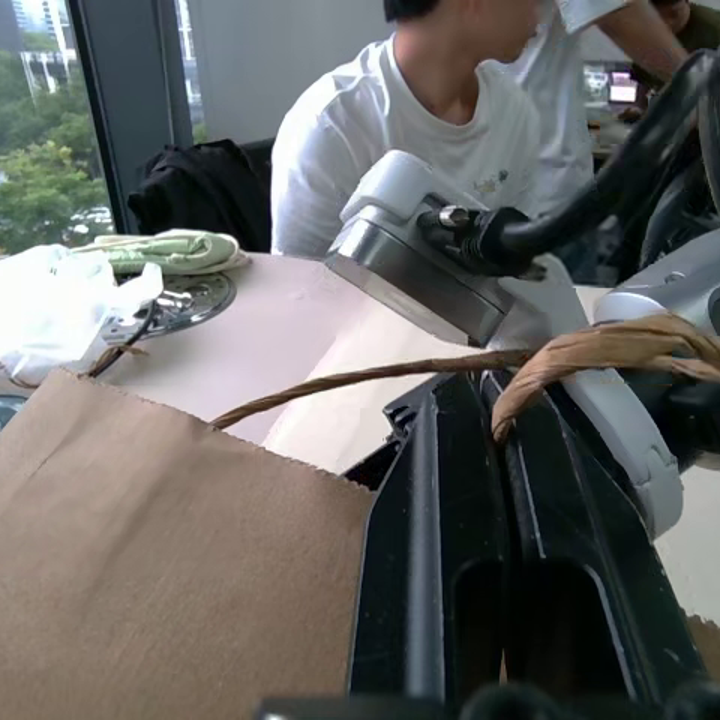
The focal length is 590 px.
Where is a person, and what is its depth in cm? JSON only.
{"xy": [417, 120], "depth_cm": 80.7}
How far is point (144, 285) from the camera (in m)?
0.54
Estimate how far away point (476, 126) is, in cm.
84.2
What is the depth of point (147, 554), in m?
0.10
